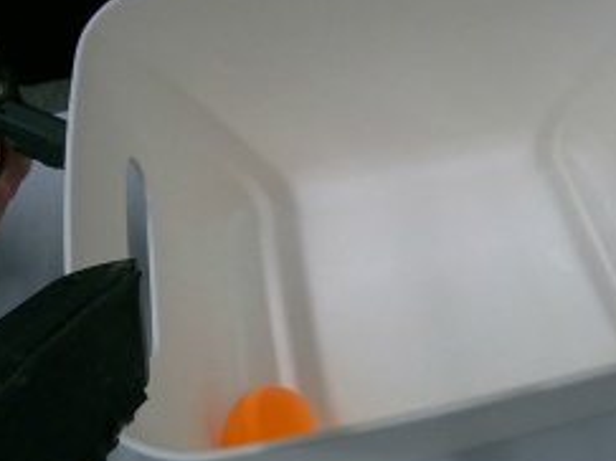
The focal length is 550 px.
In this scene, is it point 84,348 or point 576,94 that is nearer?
point 84,348

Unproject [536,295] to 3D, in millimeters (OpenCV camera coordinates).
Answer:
(125, 35, 291)

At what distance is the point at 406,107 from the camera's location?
0.30 metres

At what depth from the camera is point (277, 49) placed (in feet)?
0.83

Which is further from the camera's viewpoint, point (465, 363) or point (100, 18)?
point (465, 363)

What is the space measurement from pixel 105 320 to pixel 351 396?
0.721 ft

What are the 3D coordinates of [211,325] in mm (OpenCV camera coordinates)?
(-46, 46, 273)

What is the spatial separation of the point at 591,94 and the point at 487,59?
6.8 cm

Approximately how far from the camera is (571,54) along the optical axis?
0.28 m

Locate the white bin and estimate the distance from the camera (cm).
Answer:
(204, 94), 26.3 cm

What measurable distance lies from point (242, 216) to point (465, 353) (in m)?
0.14

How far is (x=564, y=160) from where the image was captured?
322 millimetres

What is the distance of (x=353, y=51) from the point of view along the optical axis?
0.857 ft

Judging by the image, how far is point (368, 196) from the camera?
1.088 ft

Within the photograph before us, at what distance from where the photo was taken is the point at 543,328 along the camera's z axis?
0.28 m

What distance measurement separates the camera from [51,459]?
0.07 meters

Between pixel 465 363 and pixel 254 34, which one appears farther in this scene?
pixel 465 363

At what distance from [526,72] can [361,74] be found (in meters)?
0.09

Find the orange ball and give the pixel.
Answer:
[269, 416]
